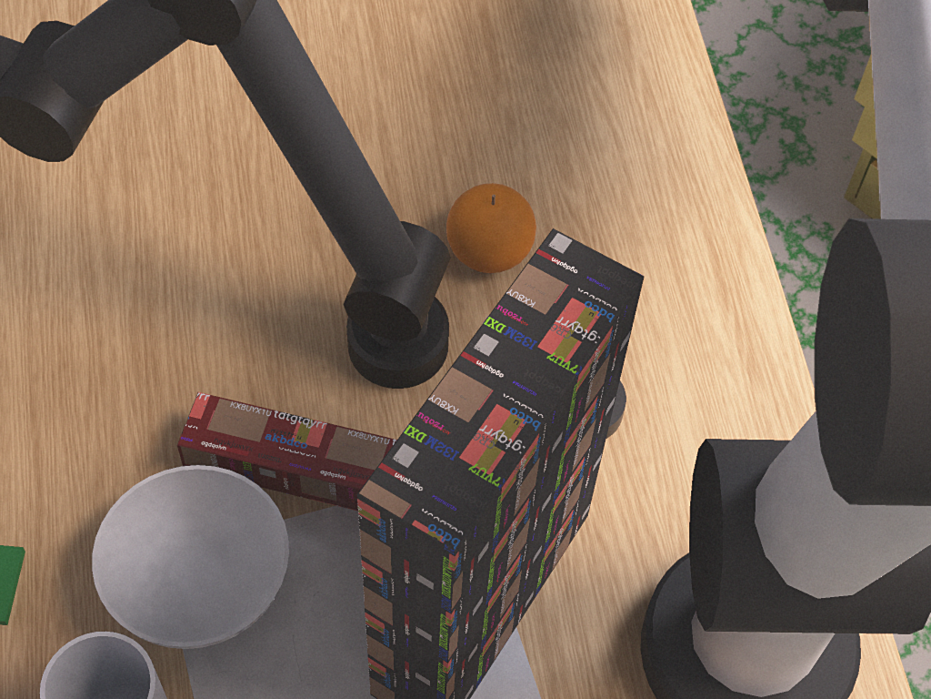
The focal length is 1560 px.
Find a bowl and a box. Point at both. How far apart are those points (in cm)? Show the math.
Bowl: pixel (190, 556), depth: about 108.7 cm
Box: pixel (282, 450), depth: about 109.4 cm
Gap in the image plane: about 9.7 cm
Depth gap = 109.4 - 108.7 = 0.7 cm
Total distance = sqrt(gap in the image plane^2 + depth gap^2) = sqrt(9.7^2 + 0.7^2) = 9.7 cm
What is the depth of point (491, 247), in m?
1.17
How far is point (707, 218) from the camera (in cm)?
125.4
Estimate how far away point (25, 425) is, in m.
1.14
